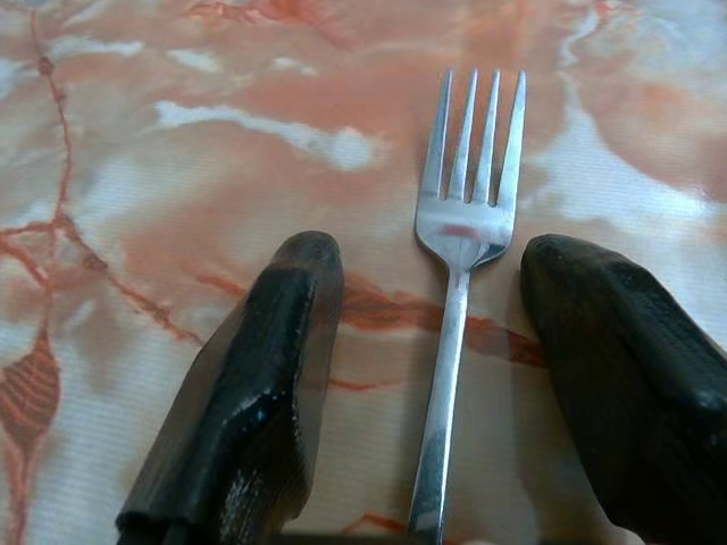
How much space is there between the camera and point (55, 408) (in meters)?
0.096

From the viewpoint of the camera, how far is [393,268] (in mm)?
108

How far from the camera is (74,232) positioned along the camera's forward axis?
12.2 centimetres

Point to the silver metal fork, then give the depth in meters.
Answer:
(458, 295), 0.101 meters

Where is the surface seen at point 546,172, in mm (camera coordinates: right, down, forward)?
(48, -25, 121)

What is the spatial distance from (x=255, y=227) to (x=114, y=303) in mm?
38

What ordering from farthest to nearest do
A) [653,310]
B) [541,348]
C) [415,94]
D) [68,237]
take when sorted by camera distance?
[415,94]
[68,237]
[541,348]
[653,310]

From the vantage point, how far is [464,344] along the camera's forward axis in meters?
0.097

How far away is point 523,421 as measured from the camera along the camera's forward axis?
88 mm

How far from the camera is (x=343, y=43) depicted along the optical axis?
0.525 ft

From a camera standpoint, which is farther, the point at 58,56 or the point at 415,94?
the point at 58,56

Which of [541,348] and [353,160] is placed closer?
[541,348]

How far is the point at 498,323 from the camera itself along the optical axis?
0.325 ft

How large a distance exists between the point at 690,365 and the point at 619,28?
0.140m

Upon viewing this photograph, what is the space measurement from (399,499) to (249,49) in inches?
5.93

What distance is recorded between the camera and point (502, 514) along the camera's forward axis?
0.080m

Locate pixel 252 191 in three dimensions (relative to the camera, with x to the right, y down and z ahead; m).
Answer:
(-0.030, -0.021, 0.125)

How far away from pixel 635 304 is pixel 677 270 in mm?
49
